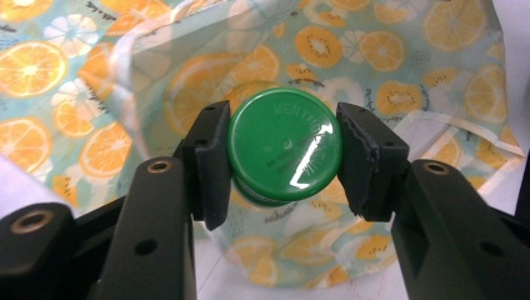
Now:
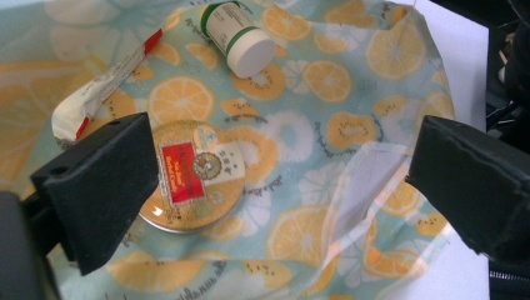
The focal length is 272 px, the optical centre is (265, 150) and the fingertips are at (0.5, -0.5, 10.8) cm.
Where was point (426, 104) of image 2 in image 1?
[478, 77]
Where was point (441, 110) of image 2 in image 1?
[492, 84]
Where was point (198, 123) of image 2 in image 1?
[269, 83]
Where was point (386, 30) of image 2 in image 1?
[448, 1]
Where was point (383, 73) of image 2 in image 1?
[438, 44]
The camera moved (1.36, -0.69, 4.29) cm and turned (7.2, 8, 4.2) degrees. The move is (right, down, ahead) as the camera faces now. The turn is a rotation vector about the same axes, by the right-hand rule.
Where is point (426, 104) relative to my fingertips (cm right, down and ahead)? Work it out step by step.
Match in image 1: (478, 77)
Lens distortion: small
Corrected for the turn = (478, 77) rotated by (-7.2, -8, -4.2) degrees = (414, 105)
Parallax in x = 414 - 426 = -12 px
Pixels from centre = 414 - 265 = 149 px
Depth = (focal length * move right - pixels from centre * move ahead) / parallax = (272 * 1.36 - 149 * 4.29) / (-12) = (369.92 - 639.21) / (-12) = -269.29 / (-12) = 22.4 cm
Right of the camera = (x - centre x) * depth / focal length = (426 - 265) * 22.4 / 272 = 13.3 cm
Down from the camera = (y - centre y) * depth / focal length = (104 - 150) * 22.4 / 272 = -3.8 cm
Offset = (right, down, depth) - fingertips = (13.3, -3.8, 22.4) - (0.5, -0.5, 10.8) = (12.8, -3.3, 11.6) cm
If I closed now, would that point be between the fingertips? no
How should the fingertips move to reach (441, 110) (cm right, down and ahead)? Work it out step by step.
Match in image 1: (492, 84)
Lens distortion: small
Corrected for the turn = (492, 84) rotated by (-7.2, -8, -4.2) degrees = (426, 111)
Parallax in x = 426 - 441 = -15 px
Pixels from centre = 426 - 265 = 161 px
Depth = (focal length * move right - pixels from centre * move ahead) / parallax = (272 * 1.36 - 161 * 4.29) / (-15) = (369.92 - 690.69) / (-15) = -320.77 / (-15) = 21.4 cm
Right of the camera ~ 14.0 cm
Down from the camera ~ -3.1 cm
Offset = (right, down, depth) - fingertips = (14.0, -3.1, 21.4) - (0.5, -0.5, 10.8) = (13.5, -2.6, 10.6) cm
If I closed now, would that point be between the fingertips? no
